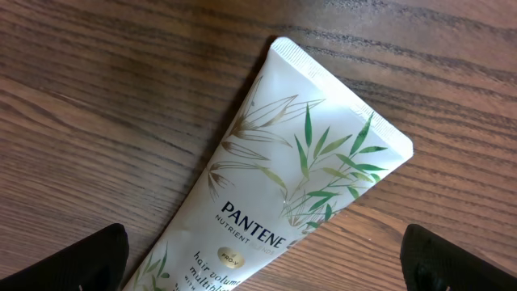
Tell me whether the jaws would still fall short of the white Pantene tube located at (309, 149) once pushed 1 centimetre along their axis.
Yes.
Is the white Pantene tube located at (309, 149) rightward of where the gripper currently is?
Yes.
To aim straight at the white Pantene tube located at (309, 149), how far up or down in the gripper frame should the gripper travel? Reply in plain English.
You need 2.3 centimetres up.
